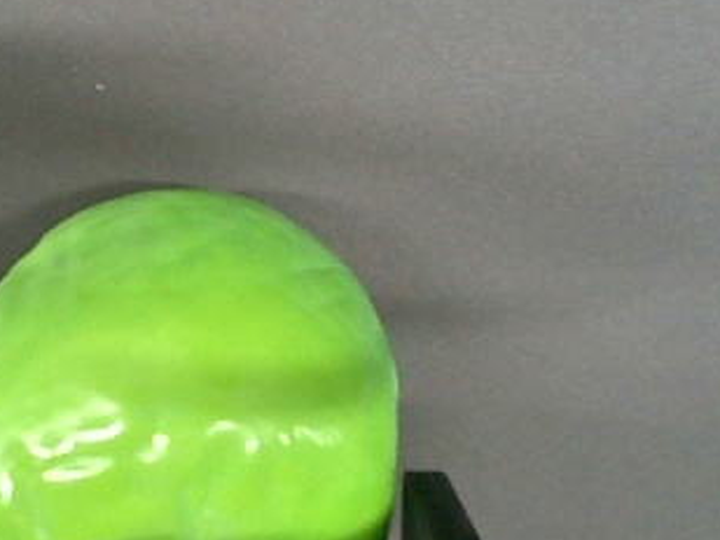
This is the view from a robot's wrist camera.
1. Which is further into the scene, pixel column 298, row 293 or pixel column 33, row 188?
Between pixel column 33, row 188 and pixel column 298, row 293, the one that lies farther from the camera is pixel column 33, row 188.
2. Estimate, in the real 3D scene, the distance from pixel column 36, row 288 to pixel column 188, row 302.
Measured point to point, pixel column 36, row 288 and pixel column 188, row 302 are 0.023 m apart.
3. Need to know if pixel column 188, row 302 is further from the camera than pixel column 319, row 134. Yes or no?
no
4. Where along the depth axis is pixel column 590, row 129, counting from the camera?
Seen from the camera, pixel column 590, row 129 lies at a depth of 0.180 m.
